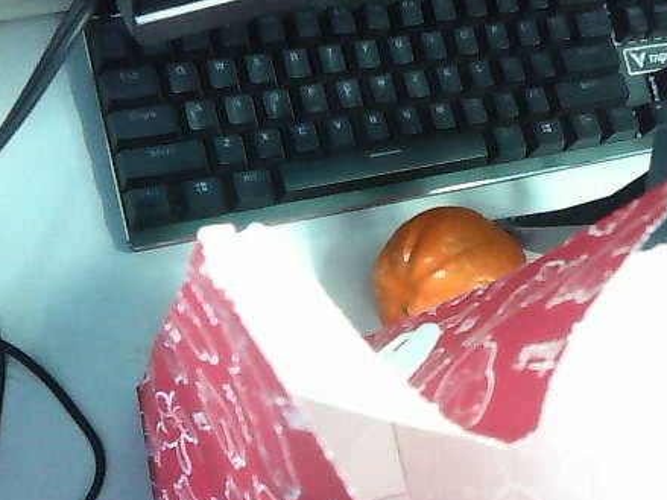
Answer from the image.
[request] Answer this for the image: pixel (221,61) closer to the camera than pixel (617,90)?
[reply] Yep
[request] Pixel (581,177) — depth?
[reply] Close to 42.1 cm.
[request] How far into the scene is pixel (632,170), counting from the camera?
[reply] Estimated at 43.0 cm.
[request] Estimate how far from the lens pixel (44,151) is.
[reply] It's roughly 35.0 cm from the lens.
